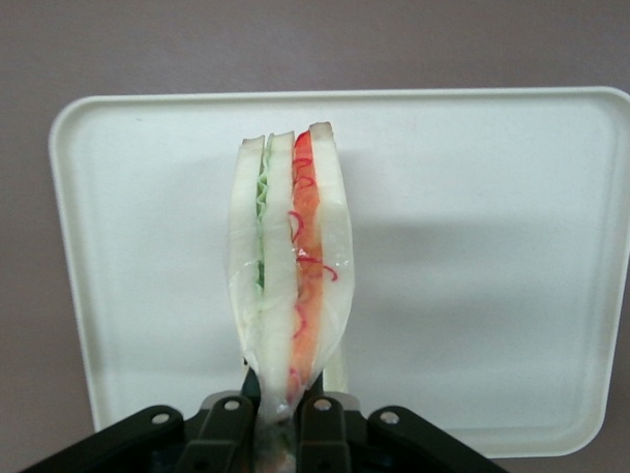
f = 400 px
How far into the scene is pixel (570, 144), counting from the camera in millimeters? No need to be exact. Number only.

263

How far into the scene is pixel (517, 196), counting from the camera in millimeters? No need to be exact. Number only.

270

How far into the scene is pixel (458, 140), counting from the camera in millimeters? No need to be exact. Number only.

263

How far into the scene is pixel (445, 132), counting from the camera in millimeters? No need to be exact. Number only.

262

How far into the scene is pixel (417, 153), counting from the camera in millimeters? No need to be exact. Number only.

264

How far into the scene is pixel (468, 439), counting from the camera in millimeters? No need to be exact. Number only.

304

